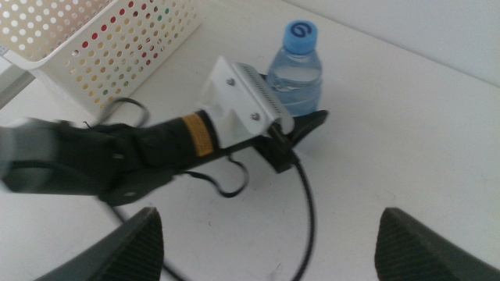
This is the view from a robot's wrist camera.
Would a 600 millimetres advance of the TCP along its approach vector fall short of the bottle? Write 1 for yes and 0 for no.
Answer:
0
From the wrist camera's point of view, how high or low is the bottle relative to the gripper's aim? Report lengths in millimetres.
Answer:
13 up
